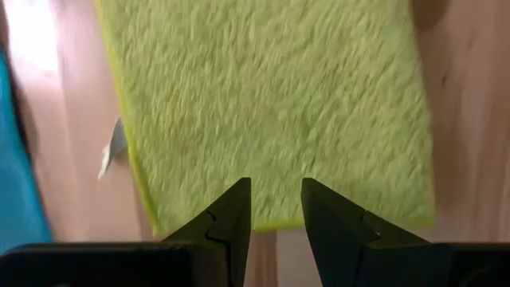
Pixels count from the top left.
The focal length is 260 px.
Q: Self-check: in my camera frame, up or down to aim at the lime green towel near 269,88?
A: up
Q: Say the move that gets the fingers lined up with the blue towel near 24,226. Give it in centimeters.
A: 17.3 centimeters to the left, then 5.9 centimeters down
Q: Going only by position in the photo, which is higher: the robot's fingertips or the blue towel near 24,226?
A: the robot's fingertips
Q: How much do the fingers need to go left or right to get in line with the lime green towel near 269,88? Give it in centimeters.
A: 0.4 centimeters to the left
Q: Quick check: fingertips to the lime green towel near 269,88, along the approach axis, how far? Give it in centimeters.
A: 2.6 centimeters
